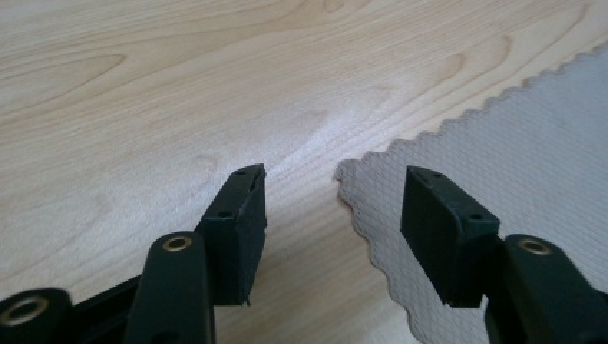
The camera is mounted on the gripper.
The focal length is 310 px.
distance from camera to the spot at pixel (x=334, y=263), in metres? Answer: 0.115 m
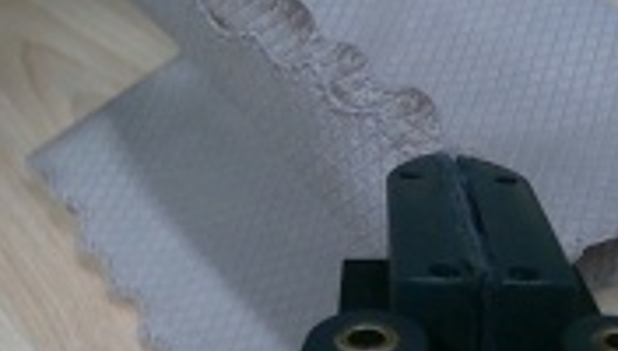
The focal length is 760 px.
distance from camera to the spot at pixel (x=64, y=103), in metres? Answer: 0.216 m
